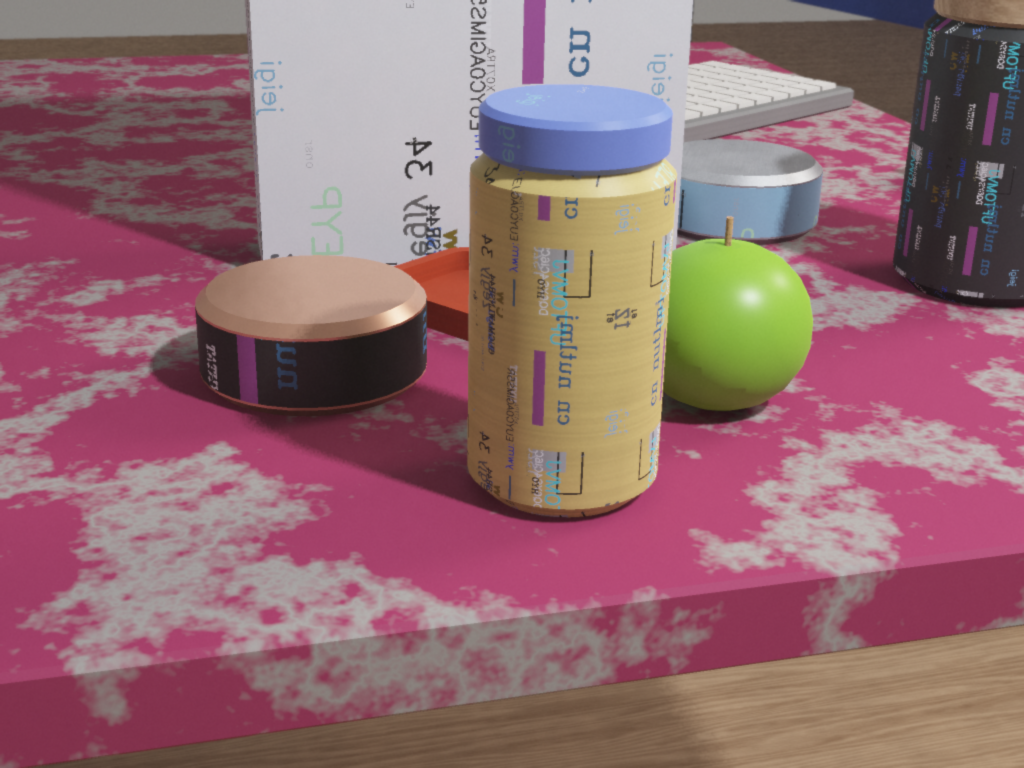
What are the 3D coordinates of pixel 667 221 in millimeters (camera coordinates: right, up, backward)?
(45, 47, -406)

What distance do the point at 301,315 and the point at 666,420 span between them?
0.135 meters

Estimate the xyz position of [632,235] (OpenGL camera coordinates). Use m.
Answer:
(0.034, 0.042, -0.395)

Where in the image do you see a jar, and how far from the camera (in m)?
[568, 295], 0.398 m

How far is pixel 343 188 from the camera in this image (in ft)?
2.065

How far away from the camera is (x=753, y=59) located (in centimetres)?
117.4

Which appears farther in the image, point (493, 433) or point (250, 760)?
point (250, 760)

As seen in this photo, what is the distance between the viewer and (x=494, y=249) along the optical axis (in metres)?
0.403

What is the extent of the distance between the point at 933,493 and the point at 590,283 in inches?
5.58

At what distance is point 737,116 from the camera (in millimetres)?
912

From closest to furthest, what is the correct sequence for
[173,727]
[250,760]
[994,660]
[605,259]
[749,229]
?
[173,727]
[605,259]
[749,229]
[250,760]
[994,660]

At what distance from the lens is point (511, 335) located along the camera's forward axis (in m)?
0.408

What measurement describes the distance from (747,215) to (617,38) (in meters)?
0.114

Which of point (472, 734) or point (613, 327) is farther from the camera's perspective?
point (472, 734)

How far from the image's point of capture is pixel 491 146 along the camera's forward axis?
397 mm

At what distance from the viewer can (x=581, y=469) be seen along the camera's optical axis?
0.420m

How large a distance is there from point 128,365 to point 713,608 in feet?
0.841

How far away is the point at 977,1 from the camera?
0.575 meters
